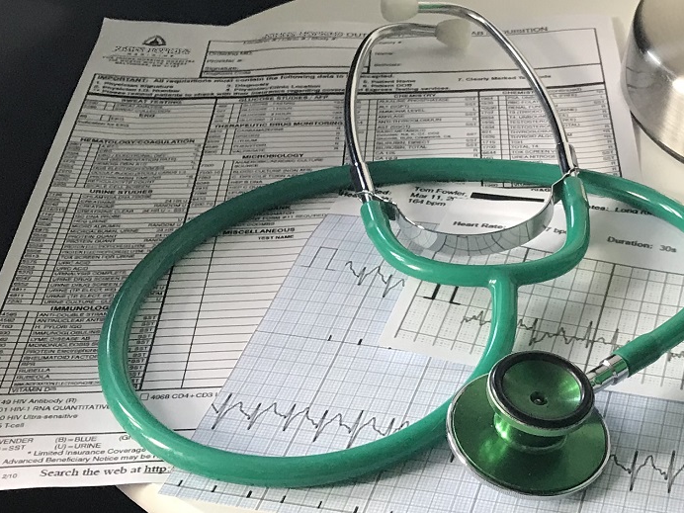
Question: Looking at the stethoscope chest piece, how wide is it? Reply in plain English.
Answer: Probably around 1.8 inches.

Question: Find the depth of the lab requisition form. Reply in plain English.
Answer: 21.6 inches from the camera.

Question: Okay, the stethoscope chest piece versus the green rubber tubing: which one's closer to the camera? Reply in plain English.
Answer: The stethoscope chest piece is closer.

